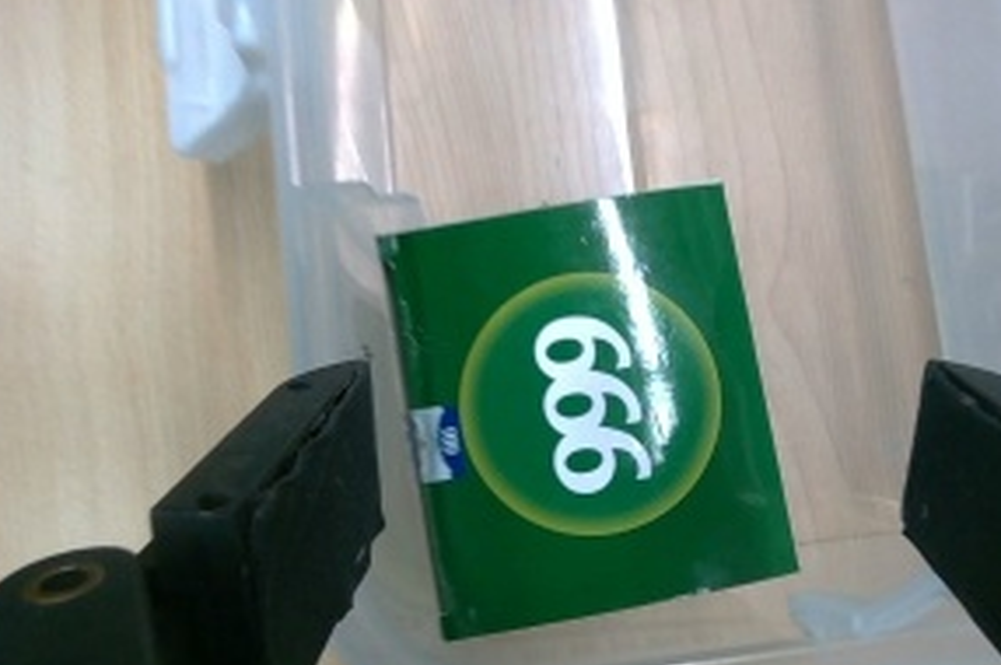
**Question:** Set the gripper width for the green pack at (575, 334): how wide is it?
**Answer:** 7.3cm.

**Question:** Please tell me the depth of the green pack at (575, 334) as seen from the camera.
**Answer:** 16.0cm.

